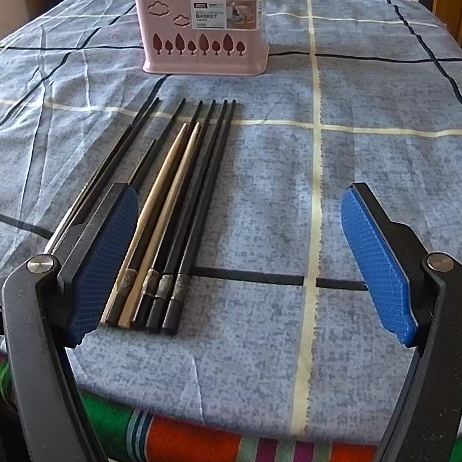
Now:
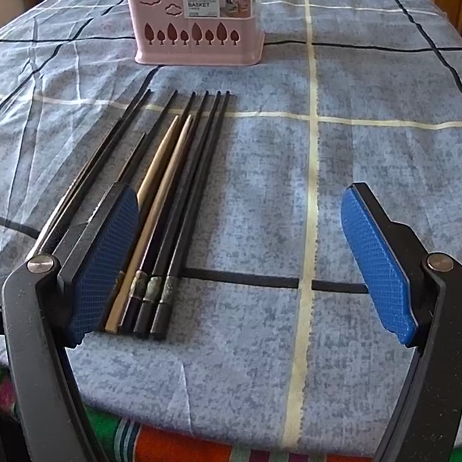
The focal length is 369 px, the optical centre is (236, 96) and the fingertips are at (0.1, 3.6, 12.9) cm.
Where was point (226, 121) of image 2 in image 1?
[232, 129]
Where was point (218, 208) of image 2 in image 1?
[226, 210]
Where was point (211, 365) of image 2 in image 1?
[221, 357]
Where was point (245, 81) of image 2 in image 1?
[251, 90]
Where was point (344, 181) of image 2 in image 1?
[345, 185]
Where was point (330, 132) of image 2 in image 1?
[333, 140]
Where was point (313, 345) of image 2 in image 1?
[317, 339]
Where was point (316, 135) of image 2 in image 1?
[319, 142]
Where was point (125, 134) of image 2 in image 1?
[135, 139]
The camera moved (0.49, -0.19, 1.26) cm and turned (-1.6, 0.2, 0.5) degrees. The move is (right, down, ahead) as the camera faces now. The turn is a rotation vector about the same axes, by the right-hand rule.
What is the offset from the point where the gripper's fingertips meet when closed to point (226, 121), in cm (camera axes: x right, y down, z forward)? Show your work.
Match in image 1: (232, 129)
Lens distortion: small
With the camera's turn undone = (232, 129) rotated by (1.6, -0.2, -0.5) degrees = (231, 119)
Disparity in x = 231 − 226 = 5 px, too small to triangulate
Depth ≈ 31.7 cm
Right of the camera = (x − centre x) × depth ÷ focal length = (226 − 236) × 31.7 ÷ 369 = -0.9 cm
Down from the camera = (y − centre y) × depth ÷ focal length = (121 − 96) × 31.7 ÷ 369 = 2.1 cm
From the fingertips = (right, down, depth) − fingertips = (-0.9, 2.1, 31.7) − (0.1, 3.6, 12.9) = (-1.0, -1.5, 18.8) cm
Between the fingers? no
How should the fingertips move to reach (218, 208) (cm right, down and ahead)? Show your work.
Match in image 1: (226, 210)
Lens distortion: small
With the camera's turn undone = (226, 210) rotated by (1.6, -0.2, -0.5) degrees = (226, 199)
Disparity in y = 199 − 208 = -9 px, too small to triangulate
Depth ≈ 23.6 cm
Right of the camera ≈ -1.2 cm
Down from the camera ≈ 7.4 cm
From the fingertips = (right, down, depth) − fingertips = (-1.2, 7.4, 23.6) − (0.1, 3.6, 12.9) = (-1.3, 3.8, 10.7) cm
Between the fingers? no
